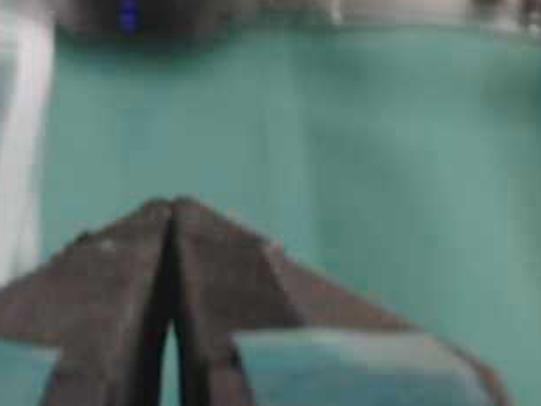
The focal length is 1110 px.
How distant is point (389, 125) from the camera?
2.639 feet

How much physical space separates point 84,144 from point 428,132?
0.804 ft

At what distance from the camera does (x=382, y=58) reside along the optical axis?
2.829 feet

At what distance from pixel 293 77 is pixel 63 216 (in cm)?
22.7

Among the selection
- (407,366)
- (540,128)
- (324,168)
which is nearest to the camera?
(407,366)

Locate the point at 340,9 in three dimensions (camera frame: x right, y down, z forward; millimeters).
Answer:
(56, -155, 902)

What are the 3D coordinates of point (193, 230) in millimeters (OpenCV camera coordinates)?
(-7, 2, 102)

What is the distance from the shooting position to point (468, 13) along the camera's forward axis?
0.927 meters

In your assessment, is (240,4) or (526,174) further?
(240,4)

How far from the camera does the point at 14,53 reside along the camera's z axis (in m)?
0.575

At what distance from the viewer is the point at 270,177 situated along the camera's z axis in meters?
0.743

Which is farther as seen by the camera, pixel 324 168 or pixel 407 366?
pixel 324 168

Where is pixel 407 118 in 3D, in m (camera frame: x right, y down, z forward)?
(0.097, -0.061, 0.813)

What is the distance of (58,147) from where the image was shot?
728 mm

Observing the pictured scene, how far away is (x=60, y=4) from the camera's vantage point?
844mm

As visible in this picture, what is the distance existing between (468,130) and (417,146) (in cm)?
4.7

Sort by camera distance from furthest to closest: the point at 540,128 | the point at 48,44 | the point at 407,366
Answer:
the point at 540,128, the point at 48,44, the point at 407,366

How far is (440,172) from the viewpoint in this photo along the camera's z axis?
77.6 centimetres

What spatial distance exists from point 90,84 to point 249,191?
14.6 centimetres

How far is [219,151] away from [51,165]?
0.375 ft

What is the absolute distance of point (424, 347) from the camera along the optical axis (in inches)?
2.72

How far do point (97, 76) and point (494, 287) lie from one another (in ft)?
2.264
